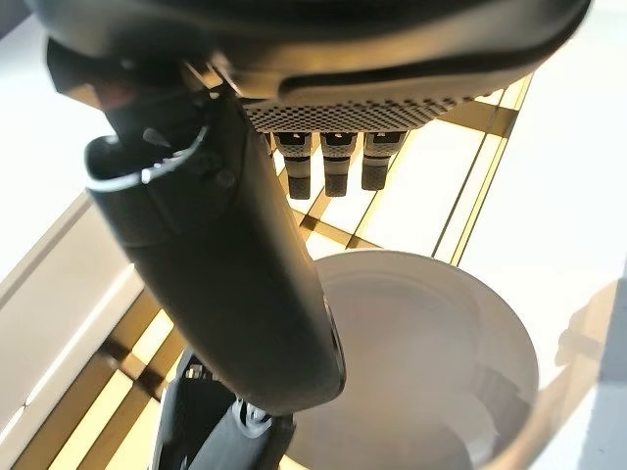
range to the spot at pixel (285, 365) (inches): 3.0
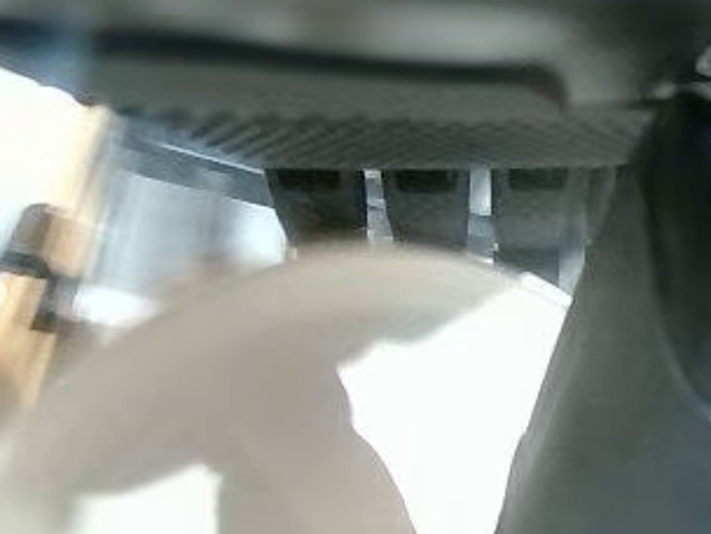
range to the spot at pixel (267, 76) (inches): 2.7
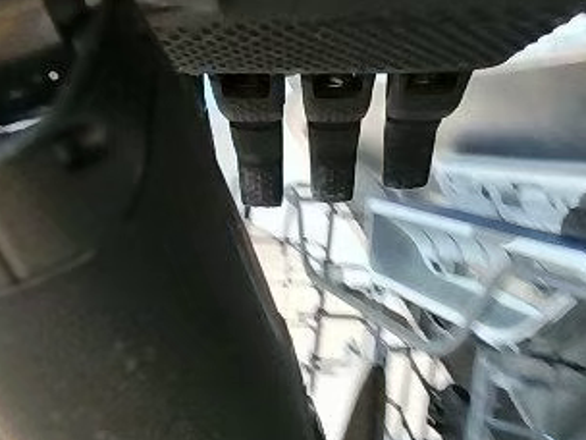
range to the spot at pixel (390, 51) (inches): 3.2
